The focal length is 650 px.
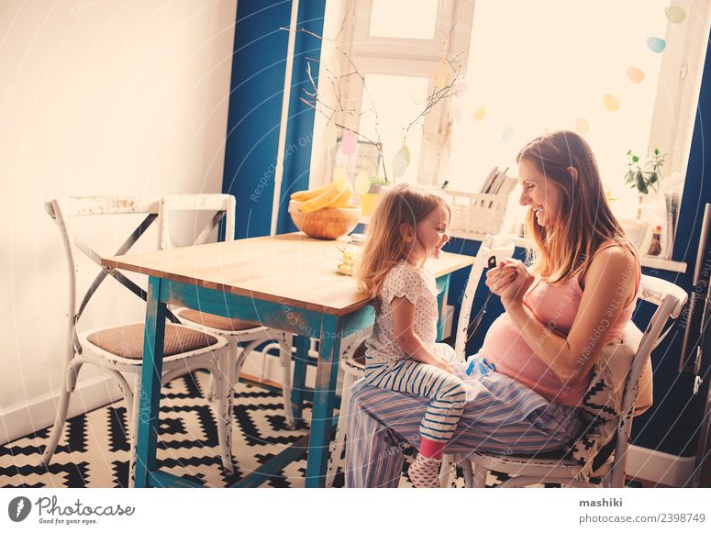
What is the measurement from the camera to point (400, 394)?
4.18ft

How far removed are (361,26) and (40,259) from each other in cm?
139

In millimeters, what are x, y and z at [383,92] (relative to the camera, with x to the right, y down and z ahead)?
(101, -639, 2390)

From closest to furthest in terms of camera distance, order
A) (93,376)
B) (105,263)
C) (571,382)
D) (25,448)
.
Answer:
1. (571,382)
2. (105,263)
3. (25,448)
4. (93,376)

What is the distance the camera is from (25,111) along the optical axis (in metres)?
1.70

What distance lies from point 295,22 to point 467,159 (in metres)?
0.78

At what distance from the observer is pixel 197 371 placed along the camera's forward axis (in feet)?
8.33

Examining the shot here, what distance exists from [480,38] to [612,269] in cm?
138

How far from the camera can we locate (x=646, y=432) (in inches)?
79.3

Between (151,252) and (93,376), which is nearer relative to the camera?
(151,252)

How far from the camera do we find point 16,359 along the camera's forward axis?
1.82m

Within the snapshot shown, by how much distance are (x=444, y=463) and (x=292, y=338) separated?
39.8 inches

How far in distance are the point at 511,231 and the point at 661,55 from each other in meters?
0.71

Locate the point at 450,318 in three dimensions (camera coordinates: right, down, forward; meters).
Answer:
(0.32, 0.18, 2.20)

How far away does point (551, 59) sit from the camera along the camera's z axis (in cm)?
221

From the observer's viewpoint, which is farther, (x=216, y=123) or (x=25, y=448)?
(x=216, y=123)

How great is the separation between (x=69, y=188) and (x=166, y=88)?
508 mm

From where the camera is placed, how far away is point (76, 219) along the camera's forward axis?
76.7 inches

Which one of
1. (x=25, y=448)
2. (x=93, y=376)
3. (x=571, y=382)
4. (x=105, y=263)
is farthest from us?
(x=93, y=376)

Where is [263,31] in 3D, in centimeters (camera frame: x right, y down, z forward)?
(-34, -86, 238)

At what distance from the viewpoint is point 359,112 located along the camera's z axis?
2.42 meters

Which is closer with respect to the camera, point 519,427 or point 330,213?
point 519,427

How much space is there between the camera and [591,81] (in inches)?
85.5
